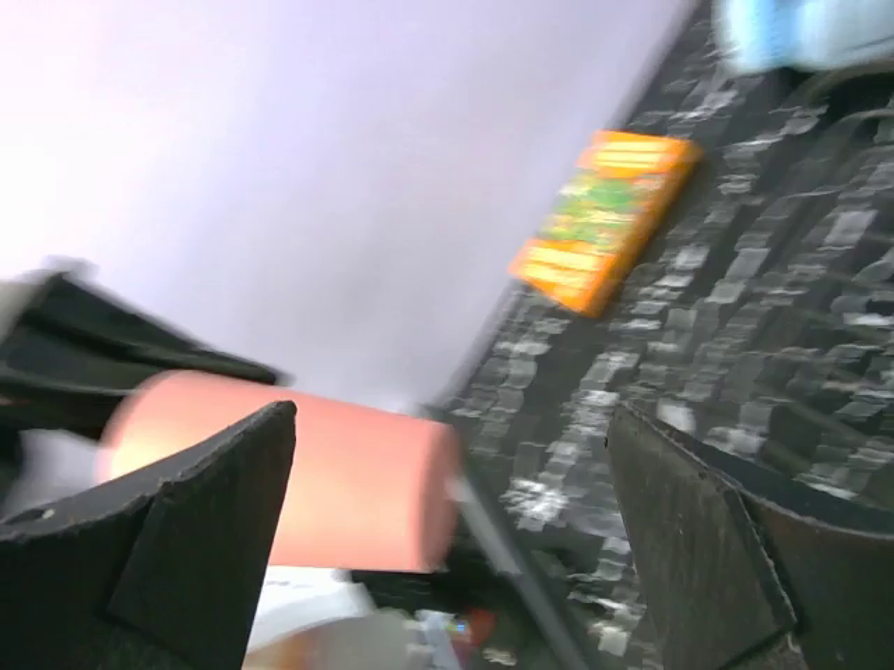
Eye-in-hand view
[request] I'm wondering whether the orange box is less wide than 10 cm.
[reply] no
[request] What's the depth of the orange box in this frame?
[reply] 59.0 cm
